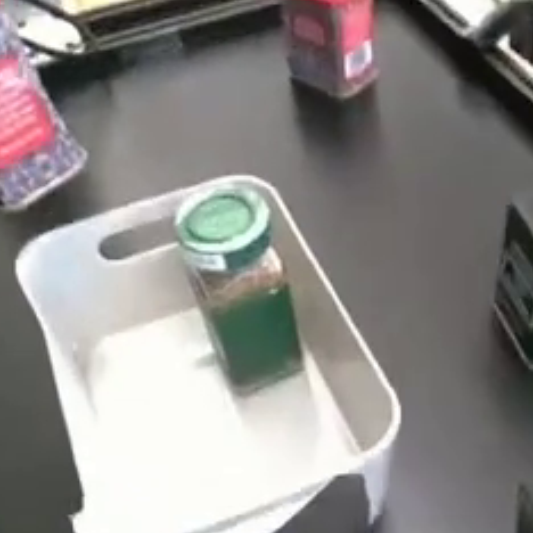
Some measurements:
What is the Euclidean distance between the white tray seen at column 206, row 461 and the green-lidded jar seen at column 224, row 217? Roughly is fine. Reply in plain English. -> As the crow flies, the white tray seen at column 206, row 461 to the green-lidded jar seen at column 224, row 217 is 0.13 meters.
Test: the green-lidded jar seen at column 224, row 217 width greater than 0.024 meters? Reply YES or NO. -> YES
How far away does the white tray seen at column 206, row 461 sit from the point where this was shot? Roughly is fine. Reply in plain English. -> From the look of it, the white tray seen at column 206, row 461 is 0.38 meters from the camera.
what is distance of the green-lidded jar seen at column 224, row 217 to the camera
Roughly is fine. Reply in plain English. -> The camera is separated from the green-lidded jar seen at column 224, row 217 by 0.34 meters.
